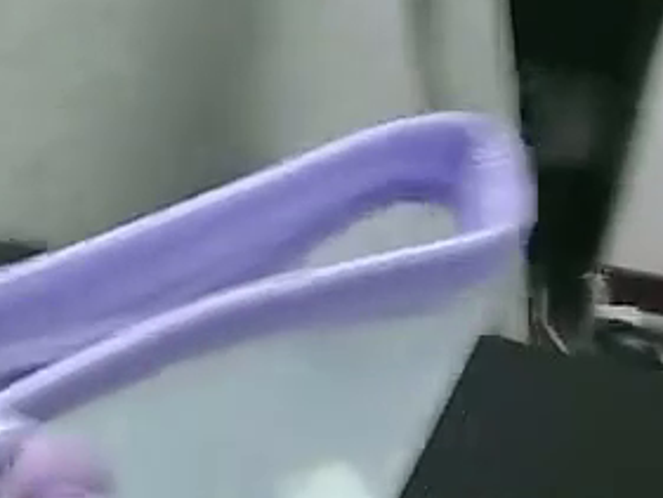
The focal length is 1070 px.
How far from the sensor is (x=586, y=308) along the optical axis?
1.817 m

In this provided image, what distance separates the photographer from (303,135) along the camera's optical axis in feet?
2.093

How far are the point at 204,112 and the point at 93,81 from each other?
65 millimetres

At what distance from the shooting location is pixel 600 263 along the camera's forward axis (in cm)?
192.2

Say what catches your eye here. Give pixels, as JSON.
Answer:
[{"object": "pouch", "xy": [300, 350]}]

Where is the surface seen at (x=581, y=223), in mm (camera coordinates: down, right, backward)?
(-45, 442, -1901)

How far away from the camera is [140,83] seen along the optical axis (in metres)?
0.612

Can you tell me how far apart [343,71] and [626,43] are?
1.222 m

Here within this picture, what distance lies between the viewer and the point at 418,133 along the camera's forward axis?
0.179 meters

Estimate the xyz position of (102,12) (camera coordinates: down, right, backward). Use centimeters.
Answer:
(-12.5, -12.2, -59.0)

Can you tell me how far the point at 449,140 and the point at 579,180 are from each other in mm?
1740

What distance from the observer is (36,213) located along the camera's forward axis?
0.639m

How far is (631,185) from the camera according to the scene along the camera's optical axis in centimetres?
184.8

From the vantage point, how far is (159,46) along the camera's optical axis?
0.605 m

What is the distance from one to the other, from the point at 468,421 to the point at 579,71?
1.449 meters
